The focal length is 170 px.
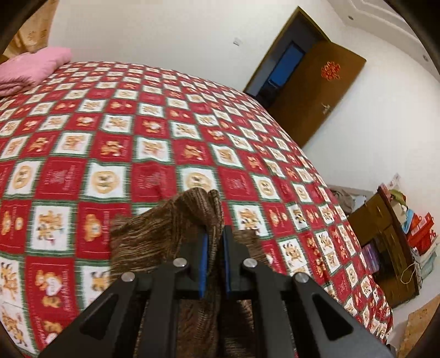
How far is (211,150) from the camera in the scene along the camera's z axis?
0.429 metres

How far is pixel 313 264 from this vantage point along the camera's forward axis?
33.2 centimetres

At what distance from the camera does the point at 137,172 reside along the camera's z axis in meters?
0.303

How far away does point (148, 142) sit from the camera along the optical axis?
0.360 m

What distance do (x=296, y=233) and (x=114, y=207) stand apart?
41.0 centimetres

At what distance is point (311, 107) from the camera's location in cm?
197.6

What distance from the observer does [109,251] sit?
19.5cm

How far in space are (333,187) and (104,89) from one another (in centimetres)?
237.5

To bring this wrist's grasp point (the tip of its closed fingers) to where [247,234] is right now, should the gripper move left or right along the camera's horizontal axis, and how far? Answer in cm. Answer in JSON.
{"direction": "right", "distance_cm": 6.0}

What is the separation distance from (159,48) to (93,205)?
1785 millimetres

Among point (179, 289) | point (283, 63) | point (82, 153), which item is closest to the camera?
point (179, 289)

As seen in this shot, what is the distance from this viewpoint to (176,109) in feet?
1.710

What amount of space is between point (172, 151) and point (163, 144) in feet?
0.093

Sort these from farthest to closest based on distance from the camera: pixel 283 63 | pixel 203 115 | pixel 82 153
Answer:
pixel 283 63
pixel 203 115
pixel 82 153

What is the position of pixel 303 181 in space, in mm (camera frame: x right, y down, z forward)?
(339, -22, 581)

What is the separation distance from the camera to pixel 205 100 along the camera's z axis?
0.681m

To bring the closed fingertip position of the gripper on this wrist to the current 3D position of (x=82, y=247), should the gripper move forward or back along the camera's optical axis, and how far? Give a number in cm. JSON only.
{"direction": "forward", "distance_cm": 4.3}

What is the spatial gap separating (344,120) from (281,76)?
2.505 m

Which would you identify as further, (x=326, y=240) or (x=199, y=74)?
(x=199, y=74)

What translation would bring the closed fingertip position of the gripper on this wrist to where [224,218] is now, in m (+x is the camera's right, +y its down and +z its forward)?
(0.020, 0.024, 0.183)

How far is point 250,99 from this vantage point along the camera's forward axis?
105.5 cm

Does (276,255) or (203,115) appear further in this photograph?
(203,115)

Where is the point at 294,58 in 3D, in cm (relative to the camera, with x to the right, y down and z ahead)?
(190.7, -307.8, 279.5)

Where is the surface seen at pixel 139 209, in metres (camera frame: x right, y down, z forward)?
(-0.126, 0.037, 0.260)

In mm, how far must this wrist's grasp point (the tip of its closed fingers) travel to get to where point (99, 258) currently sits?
181

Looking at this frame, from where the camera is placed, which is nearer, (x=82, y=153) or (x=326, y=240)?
(x=82, y=153)

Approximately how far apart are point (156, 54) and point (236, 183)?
1732mm
